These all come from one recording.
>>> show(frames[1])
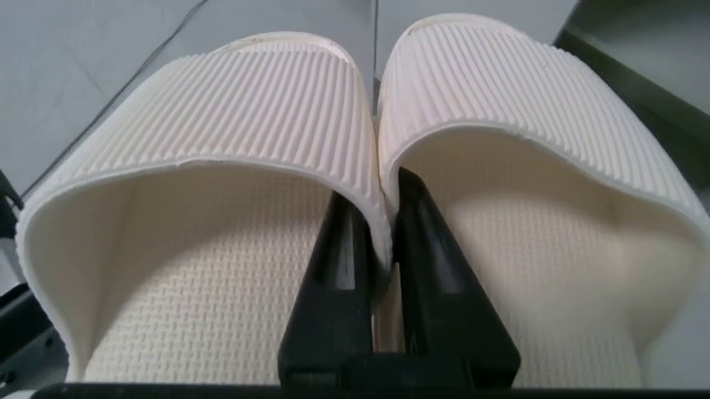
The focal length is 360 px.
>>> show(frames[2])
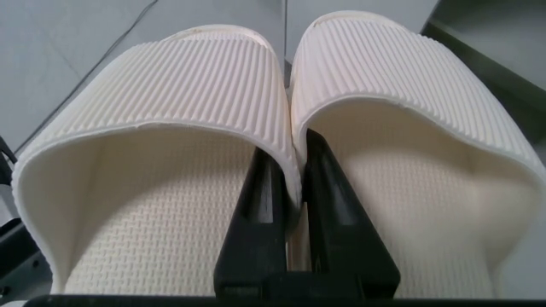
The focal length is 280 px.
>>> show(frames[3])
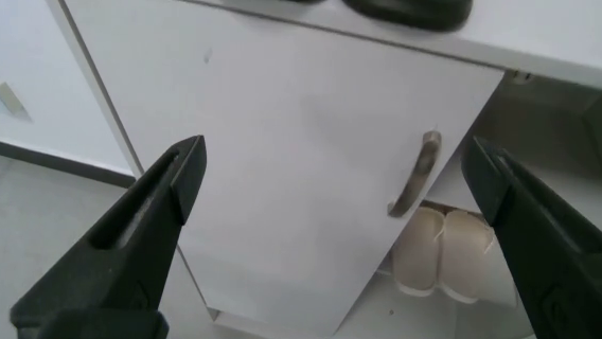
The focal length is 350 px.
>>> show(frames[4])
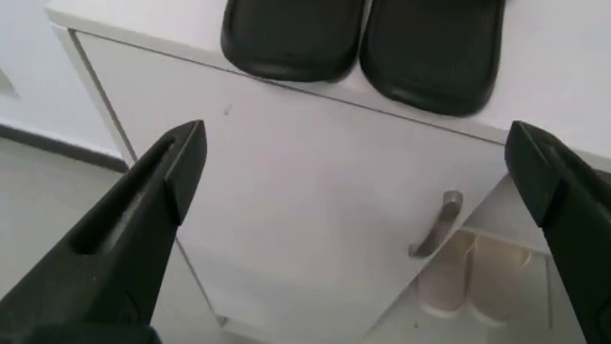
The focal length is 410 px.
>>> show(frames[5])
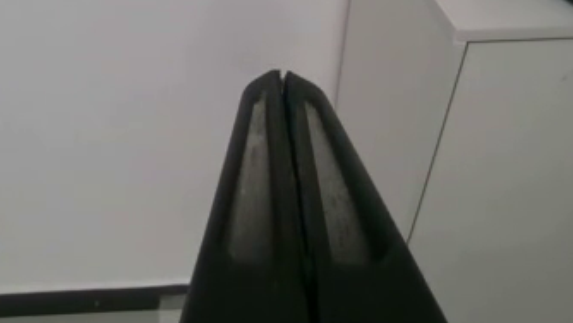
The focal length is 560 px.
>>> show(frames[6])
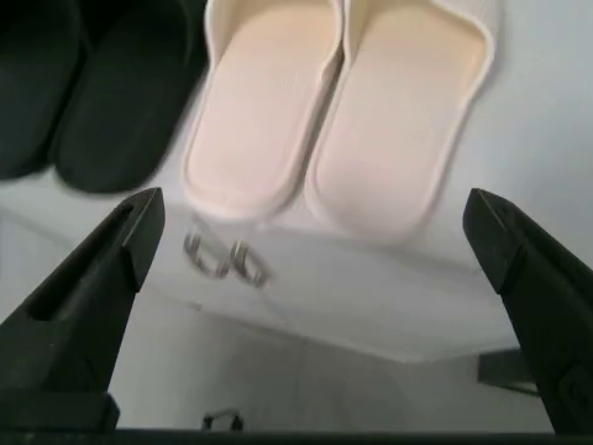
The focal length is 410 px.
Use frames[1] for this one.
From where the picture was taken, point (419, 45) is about 6 inches away.
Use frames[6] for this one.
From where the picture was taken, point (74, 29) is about 14 inches away.
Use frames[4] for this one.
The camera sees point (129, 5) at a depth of 9 inches.
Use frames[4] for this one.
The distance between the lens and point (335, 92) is 9 inches.
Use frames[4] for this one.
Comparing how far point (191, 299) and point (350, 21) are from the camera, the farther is point (191, 299).
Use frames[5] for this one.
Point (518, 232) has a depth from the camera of 19 inches.
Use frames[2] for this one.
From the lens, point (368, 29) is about 6 inches away.
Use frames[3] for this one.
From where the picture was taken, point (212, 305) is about 28 inches away.
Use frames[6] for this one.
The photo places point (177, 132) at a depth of 13 inches.
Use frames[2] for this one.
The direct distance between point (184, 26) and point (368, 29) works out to 36 inches.
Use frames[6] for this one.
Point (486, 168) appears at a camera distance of 11 inches.
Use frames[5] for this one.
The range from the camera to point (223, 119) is 26 inches.
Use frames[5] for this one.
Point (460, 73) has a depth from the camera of 14 inches.
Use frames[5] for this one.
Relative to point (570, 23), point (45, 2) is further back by 8 inches.
